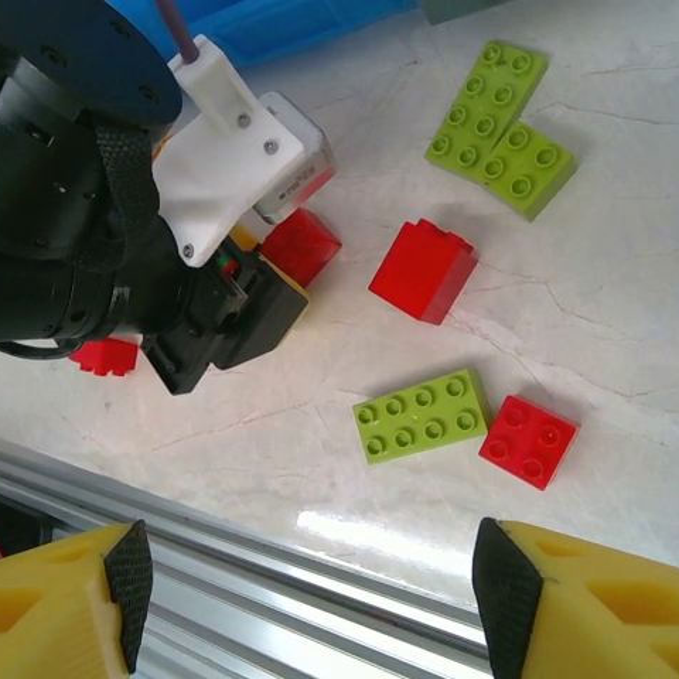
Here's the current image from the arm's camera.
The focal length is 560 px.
Query: Relative to the red square brick seen at (529, 439), is a leftward gripper move in the camera view a move toward or away from it?
Result: away from
Query: If you had to nudge the green brick seen at (422, 415) out of the gripper's reach, which direction, right or left, in the camera frame would you nudge it?
Result: right
Query: Which side of the green brick seen at (422, 415) needs a block so the red square brick seen at (529, 439) can't slide sideways into it, right or left, from the camera's view?
Result: right
